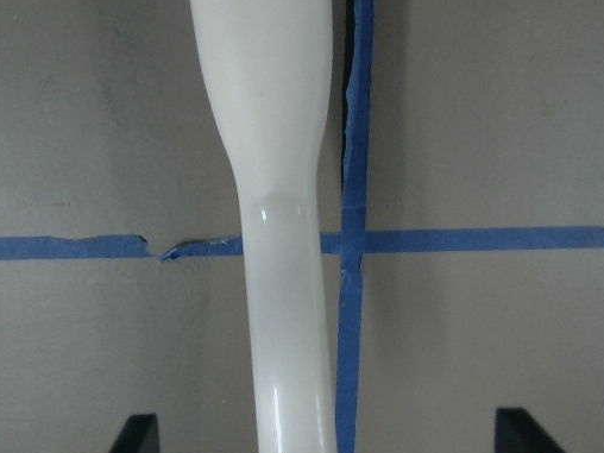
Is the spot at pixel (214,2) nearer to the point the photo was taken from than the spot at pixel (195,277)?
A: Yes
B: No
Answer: A
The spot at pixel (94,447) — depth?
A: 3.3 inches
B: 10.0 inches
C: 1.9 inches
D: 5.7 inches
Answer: B
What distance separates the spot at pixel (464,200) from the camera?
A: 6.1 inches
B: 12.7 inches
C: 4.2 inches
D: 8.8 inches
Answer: D
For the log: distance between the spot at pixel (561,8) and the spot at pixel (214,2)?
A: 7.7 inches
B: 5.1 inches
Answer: B
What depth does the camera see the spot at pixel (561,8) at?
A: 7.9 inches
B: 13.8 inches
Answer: A
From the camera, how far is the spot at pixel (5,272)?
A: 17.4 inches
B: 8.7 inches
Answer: B
